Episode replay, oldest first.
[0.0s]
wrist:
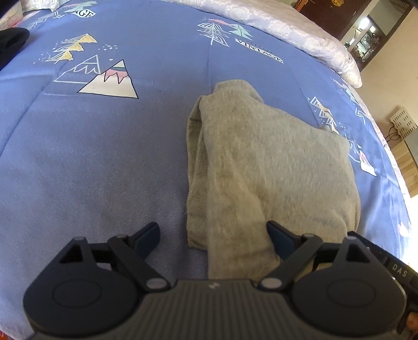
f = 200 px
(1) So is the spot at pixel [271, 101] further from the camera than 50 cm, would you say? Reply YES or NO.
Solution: NO
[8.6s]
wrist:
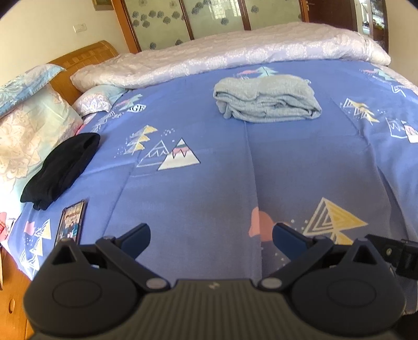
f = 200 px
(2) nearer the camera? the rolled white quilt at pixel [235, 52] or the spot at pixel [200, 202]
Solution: The spot at pixel [200, 202]
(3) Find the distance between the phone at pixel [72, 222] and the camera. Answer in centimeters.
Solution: 30.2 cm
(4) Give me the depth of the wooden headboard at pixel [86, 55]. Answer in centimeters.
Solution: 105.3 cm
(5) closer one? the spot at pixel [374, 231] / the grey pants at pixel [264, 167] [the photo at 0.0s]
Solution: The grey pants at pixel [264, 167]
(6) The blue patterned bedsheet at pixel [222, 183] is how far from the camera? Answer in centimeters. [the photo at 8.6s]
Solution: 30.4 cm
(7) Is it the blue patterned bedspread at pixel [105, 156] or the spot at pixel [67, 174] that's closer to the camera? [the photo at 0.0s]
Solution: The spot at pixel [67, 174]
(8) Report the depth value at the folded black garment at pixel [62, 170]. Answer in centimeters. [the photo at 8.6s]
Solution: 40.4 cm
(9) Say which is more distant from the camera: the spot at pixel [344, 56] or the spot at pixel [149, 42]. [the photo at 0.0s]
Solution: The spot at pixel [344, 56]
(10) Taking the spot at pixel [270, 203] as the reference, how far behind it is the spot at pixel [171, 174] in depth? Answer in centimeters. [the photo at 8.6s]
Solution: 9.4 cm
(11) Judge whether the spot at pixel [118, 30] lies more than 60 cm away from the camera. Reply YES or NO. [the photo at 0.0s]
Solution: NO
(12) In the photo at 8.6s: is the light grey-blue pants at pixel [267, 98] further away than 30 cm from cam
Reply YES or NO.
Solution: YES
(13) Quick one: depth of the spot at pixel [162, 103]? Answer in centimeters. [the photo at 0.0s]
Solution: 22.9 cm
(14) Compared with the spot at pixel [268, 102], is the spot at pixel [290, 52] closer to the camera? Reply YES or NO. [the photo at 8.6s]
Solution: NO
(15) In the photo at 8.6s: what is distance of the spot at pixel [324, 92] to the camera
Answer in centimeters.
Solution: 45.9 cm
